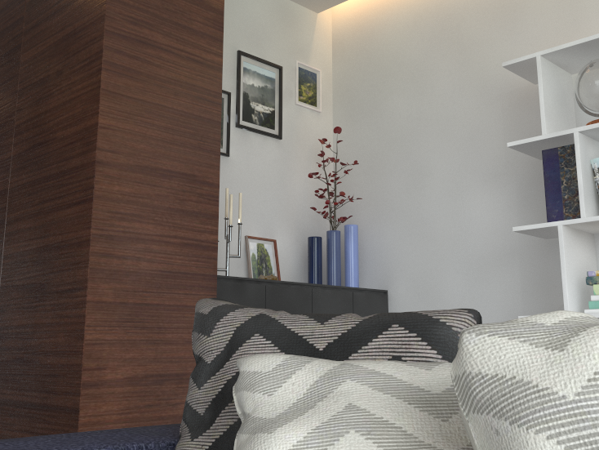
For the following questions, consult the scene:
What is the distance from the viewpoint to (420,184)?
3.66 m

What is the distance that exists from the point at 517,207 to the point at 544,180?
34cm

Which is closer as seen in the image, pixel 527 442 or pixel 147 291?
pixel 527 442

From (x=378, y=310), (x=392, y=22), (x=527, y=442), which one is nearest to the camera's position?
(x=527, y=442)

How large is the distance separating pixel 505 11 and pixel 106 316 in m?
2.32

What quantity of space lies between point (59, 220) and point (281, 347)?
195 centimetres

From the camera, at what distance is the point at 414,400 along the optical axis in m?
0.72

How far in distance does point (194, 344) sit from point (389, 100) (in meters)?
3.04

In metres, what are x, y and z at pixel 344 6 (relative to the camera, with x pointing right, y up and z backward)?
(0.27, 1.30, -4.21)

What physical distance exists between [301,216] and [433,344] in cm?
299

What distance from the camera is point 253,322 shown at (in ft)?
3.24

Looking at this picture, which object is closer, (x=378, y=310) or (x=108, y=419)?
(x=108, y=419)

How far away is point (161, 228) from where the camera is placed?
2720mm

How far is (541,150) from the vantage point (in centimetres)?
303

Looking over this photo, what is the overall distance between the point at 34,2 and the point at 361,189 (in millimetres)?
1865

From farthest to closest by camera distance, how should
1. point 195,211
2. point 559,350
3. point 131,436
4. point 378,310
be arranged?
point 378,310 > point 195,211 > point 131,436 > point 559,350

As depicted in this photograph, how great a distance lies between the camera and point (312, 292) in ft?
10.8

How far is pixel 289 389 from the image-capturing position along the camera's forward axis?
2.57 feet

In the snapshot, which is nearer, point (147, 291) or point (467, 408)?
point (467, 408)

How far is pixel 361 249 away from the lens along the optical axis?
3.89m

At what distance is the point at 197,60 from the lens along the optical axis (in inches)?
115

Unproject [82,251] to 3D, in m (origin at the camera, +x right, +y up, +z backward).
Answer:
(-0.75, -0.09, -2.54)

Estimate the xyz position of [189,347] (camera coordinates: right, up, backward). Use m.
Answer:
(-0.41, -0.46, -2.75)
